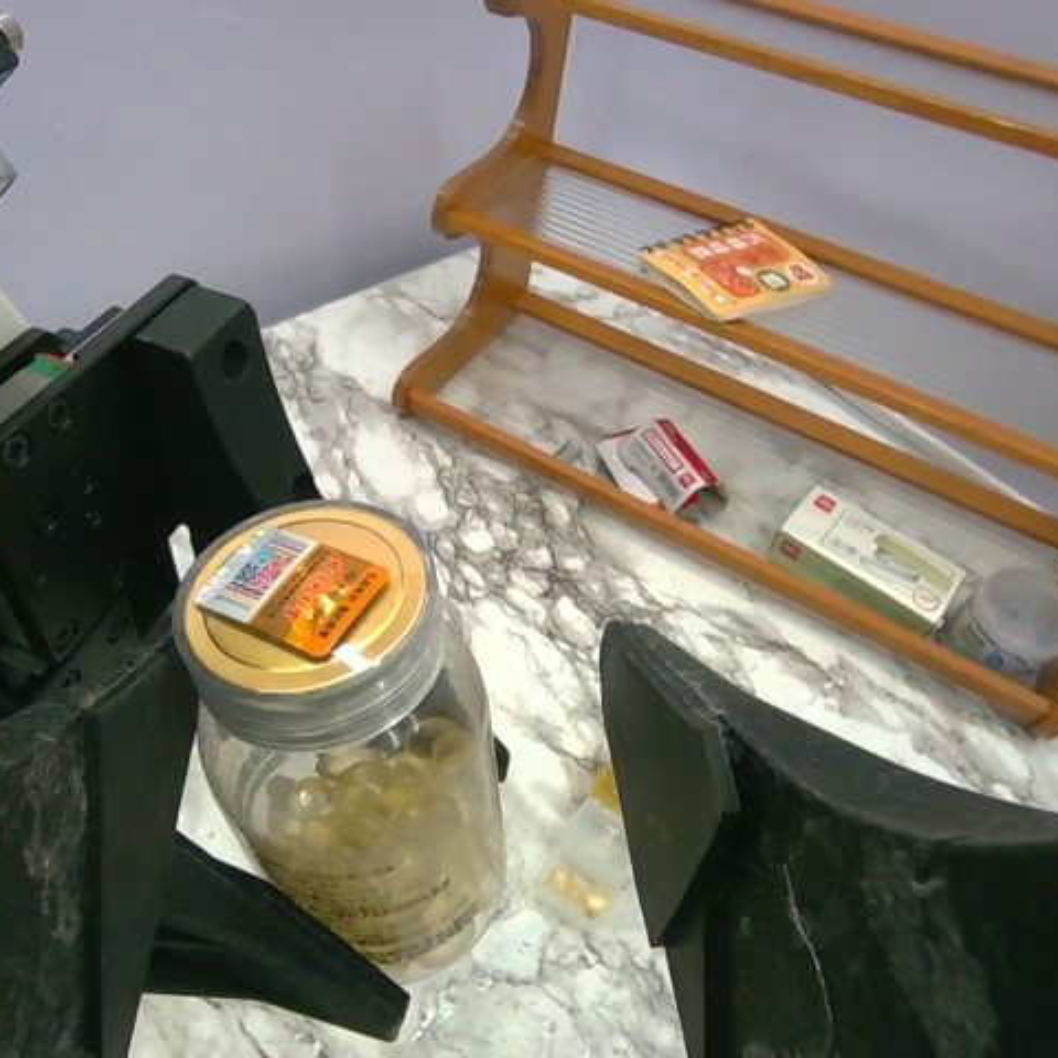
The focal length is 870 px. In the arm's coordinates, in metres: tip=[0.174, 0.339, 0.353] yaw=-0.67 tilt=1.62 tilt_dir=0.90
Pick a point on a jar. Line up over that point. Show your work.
Jar: pixel (351, 759)
Spot straight below the gripper: (400, 639)
Error right in the image ≈ -0.007 m
Error up in the image ≈ -0.026 m
Image right, in the arm's axes = (cos(yaw), sin(yaw)) = (cos(-0.67), sin(-0.67)) = (0.784, -0.621)
Image up, in the arm's axes = (-sin(yaw), cos(yaw)) = (0.621, 0.784)
Move = error right × image right + error up × image up = -0.007 × (0.784, -0.621) + (-0.026) × (0.621, 0.784) = (-0.022, -0.016) m
Goal = tip + move = (0.174, 0.339) + (-0.022, -0.016) = (0.152, 0.323) m
Distance to move = √((-0.022)² + (-0.016)²) = 0.027 m
Already lined up (within 0.02 m)? 0.027 ≥ 0.02, so no
